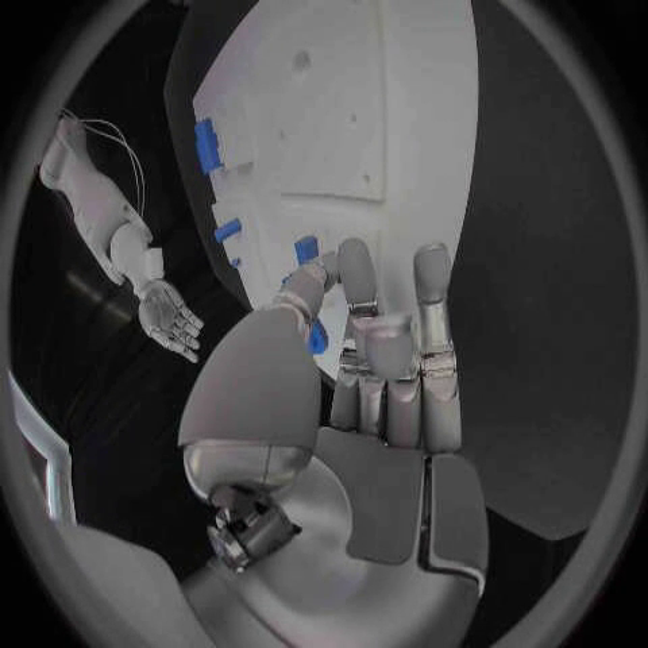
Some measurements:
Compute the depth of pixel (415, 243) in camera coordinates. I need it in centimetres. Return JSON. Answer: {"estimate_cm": 11.5}
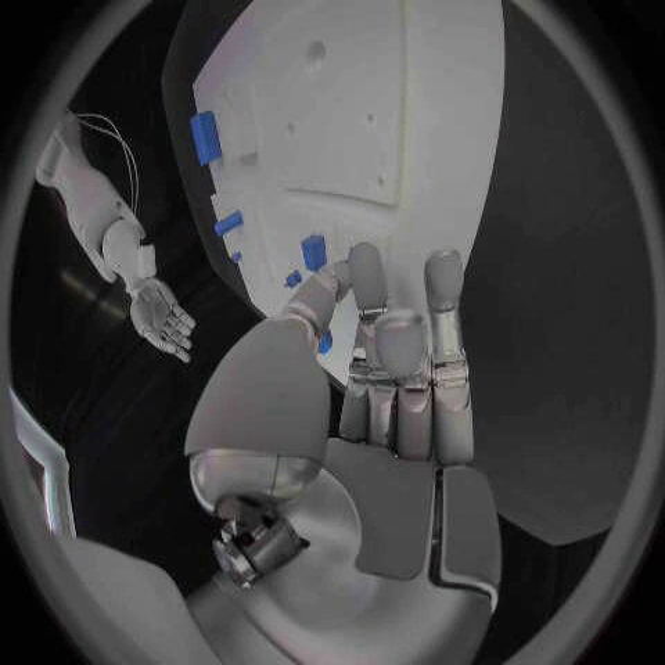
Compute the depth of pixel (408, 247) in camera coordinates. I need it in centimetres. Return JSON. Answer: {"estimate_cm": 12.3}
